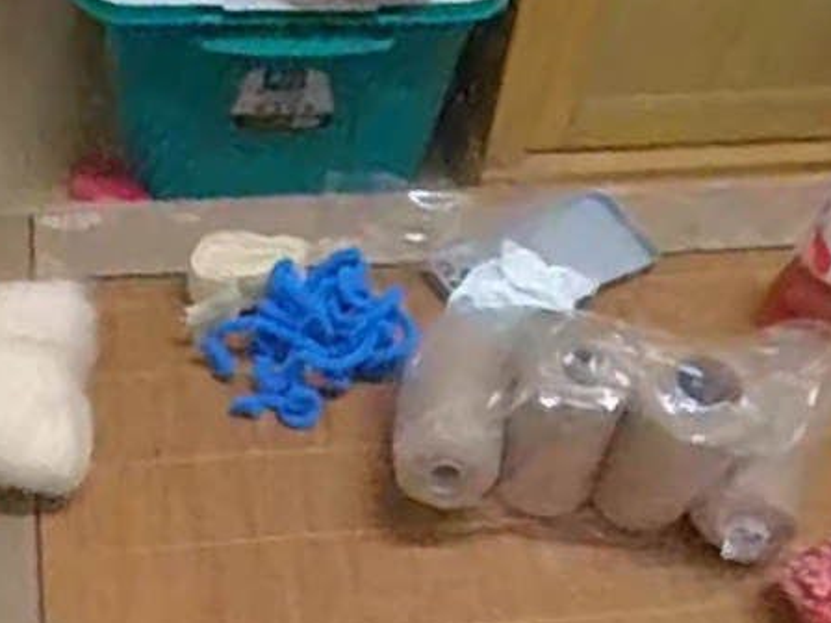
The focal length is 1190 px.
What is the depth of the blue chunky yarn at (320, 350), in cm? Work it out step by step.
Edge pixels: (230, 412), (405, 306)
True size ≈ 12.4 cm
Size in the image = sqrt((405 - 230)^2 + (412 - 306)^2) = 205 px
Distance from the camera = focal length * true size / size in the image = 1190 * 12.4 / 205 = 72.0 cm
